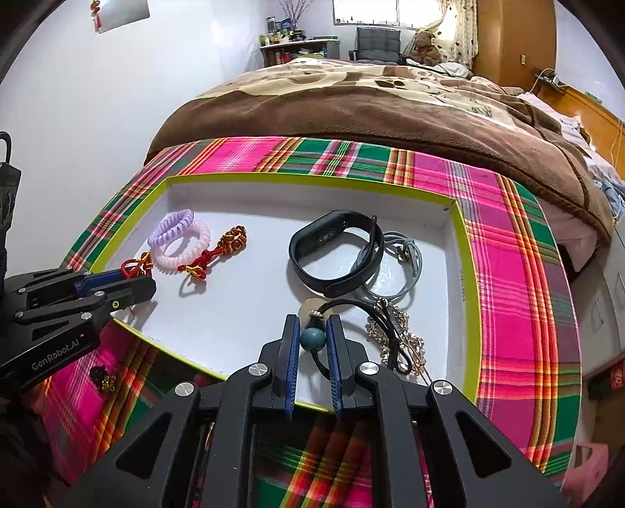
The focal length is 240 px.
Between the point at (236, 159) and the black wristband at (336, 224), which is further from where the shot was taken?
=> the point at (236, 159)
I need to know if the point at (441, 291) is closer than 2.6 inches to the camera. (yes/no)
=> no
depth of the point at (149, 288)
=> approximately 5.7 inches
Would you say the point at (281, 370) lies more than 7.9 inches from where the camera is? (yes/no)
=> no
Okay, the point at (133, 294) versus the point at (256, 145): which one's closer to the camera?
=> the point at (133, 294)
